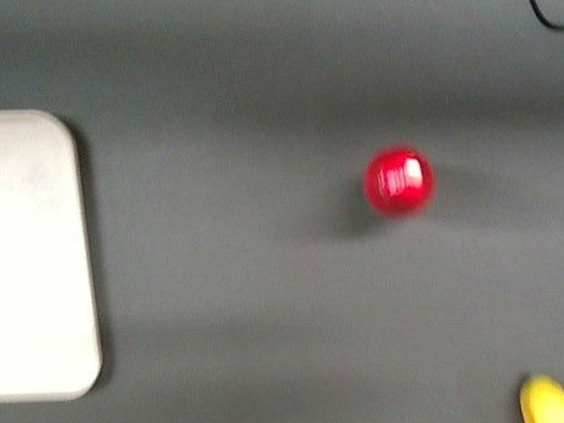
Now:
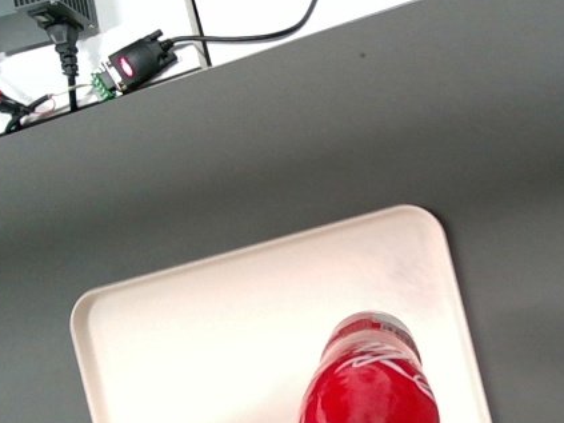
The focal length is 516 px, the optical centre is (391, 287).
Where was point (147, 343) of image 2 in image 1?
out of view
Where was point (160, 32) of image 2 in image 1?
out of view
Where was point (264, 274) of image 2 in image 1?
out of view
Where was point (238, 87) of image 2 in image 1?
out of view
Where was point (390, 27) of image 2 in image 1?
out of view
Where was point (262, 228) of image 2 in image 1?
out of view
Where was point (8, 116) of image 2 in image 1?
out of view
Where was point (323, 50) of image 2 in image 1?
out of view
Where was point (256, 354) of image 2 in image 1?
out of view
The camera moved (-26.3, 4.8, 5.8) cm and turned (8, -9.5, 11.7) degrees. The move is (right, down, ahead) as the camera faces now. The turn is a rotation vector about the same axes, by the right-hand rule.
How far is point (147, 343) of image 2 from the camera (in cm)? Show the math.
Match in image 1: out of view, so can't triangulate
Estimated depth: about 48.6 cm
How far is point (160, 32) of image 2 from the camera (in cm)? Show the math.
Match in image 1: out of view, so can't triangulate
Estimated depth: about 47.3 cm
